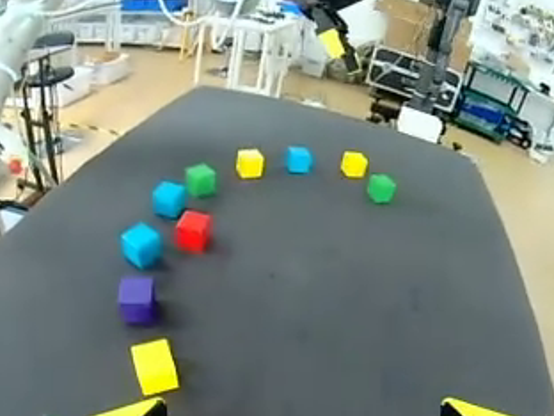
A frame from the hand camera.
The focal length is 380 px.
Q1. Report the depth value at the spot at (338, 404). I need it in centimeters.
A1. Roughly 27.6 centimeters

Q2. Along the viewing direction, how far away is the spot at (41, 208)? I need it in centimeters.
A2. Roughly 43.4 centimeters

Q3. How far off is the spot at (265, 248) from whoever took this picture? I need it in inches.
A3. Roughly 16.9 inches

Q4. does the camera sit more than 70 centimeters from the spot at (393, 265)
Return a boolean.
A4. False

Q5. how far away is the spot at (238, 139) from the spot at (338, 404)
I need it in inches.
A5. Roughly 19.1 inches

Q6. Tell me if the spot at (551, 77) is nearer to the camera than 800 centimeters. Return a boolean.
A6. True

